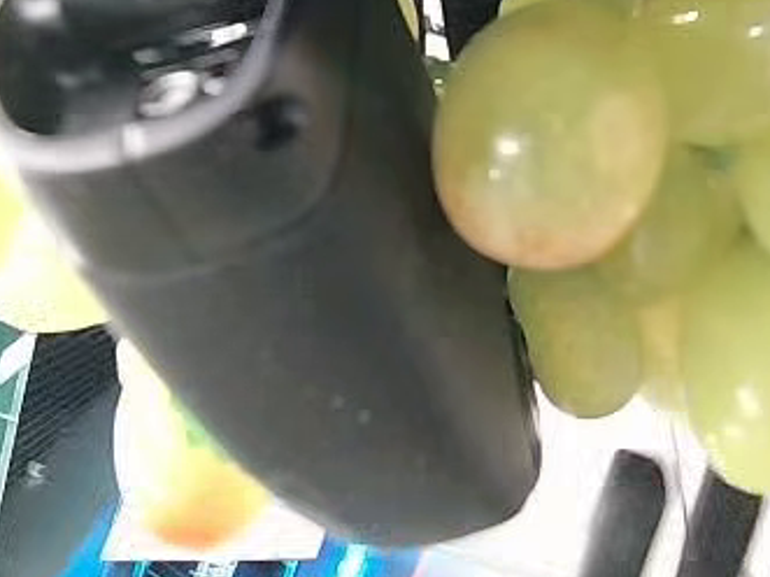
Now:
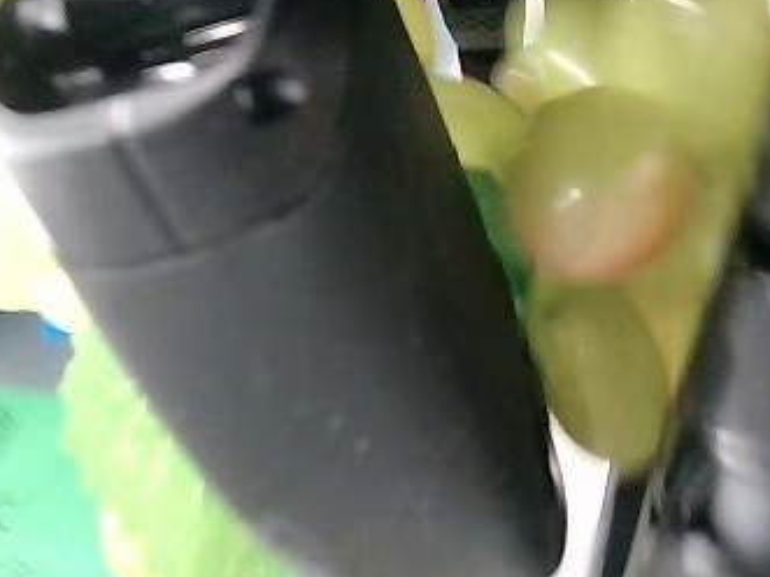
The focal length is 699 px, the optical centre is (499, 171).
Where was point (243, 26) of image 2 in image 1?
moved
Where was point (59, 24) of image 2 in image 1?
on the gripper
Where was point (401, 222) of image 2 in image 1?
on the gripper
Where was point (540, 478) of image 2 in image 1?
on the gripper
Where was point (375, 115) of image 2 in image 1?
on the gripper
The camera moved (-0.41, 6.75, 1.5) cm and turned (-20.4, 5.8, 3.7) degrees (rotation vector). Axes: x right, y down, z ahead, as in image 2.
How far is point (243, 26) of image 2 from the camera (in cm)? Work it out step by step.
Match in image 1: it moved, so can't triangulate
Depth ≈ 5.6 cm
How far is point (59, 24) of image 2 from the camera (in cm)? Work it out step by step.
Match in image 1: it moves with the camera, so can't triangulate
Depth ≈ 5.7 cm
